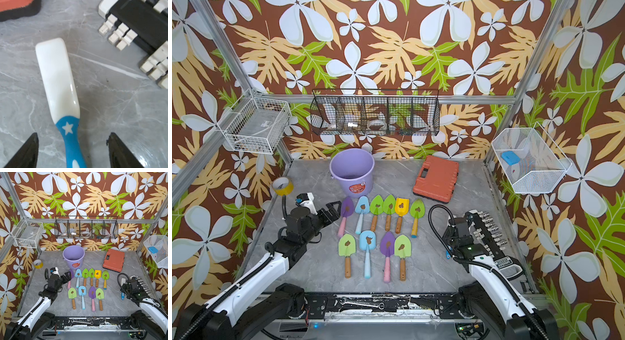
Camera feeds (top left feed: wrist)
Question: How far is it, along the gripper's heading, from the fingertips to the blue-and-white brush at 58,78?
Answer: 49 millimetres.

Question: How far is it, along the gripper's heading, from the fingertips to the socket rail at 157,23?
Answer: 95 millimetres.

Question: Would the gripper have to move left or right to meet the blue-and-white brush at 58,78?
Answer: Left.

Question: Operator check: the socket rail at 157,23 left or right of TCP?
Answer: Right.

